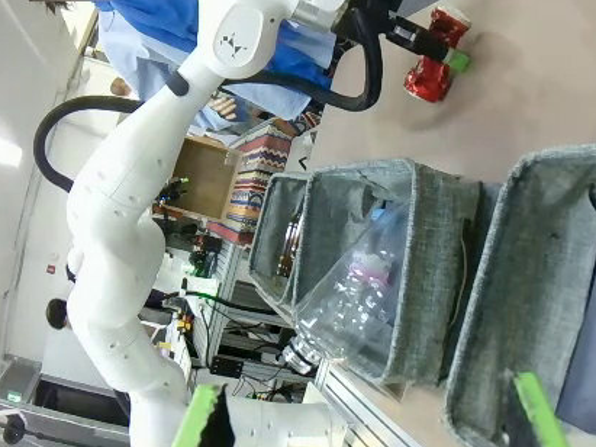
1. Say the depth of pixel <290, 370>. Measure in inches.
approximately 101.2 in
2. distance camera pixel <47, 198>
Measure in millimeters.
approximately 5586 mm
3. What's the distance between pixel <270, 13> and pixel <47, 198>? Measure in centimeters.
approximately 578.8 cm
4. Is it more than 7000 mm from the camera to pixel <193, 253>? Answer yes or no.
no
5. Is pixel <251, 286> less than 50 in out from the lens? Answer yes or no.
no
